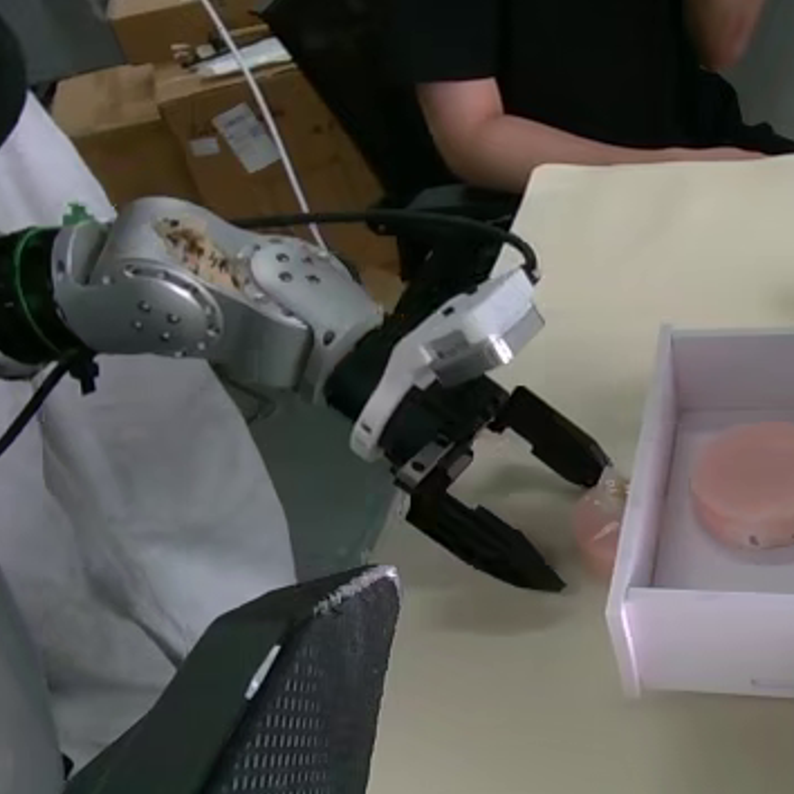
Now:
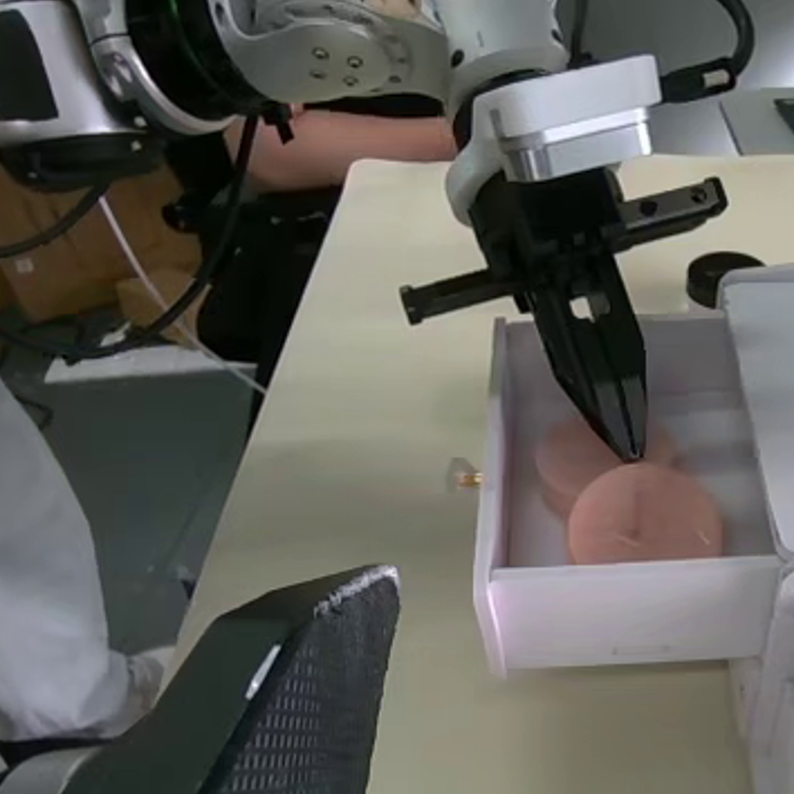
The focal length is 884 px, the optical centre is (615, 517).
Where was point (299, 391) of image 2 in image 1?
hidden
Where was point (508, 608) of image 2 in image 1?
[642, 629]
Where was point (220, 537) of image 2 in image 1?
[383, 535]
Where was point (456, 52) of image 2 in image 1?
moved
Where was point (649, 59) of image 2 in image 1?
moved
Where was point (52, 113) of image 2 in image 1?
moved
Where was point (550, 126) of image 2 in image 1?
moved
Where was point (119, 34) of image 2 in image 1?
moved
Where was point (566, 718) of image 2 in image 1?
[703, 749]
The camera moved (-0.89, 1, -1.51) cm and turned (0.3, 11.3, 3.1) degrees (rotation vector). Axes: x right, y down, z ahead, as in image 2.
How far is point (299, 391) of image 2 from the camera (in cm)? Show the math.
Match in image 1: hidden, so can't triangulate
Depth by eye ≈ 51.0 cm
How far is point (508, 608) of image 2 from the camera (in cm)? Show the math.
Match in image 1: (642, 629)
Lens distortion: small
With the camera's turn undone = (642, 629) rotated by (-0.3, -11.3, -3.1) degrees = (473, 638)
Parallax in x = 473 - 508 = -35 px
Pixels from centre = 473 - 615 = -142 px
Depth = (focal length · move right - pixels from centre · move ahead) / parallax = (884 · (-0.89) - (-142) · (-1.51)) / (-35) = (-786.76 - 214.42) / (-35) = -1001.18 / (-35) = 28.6 cm
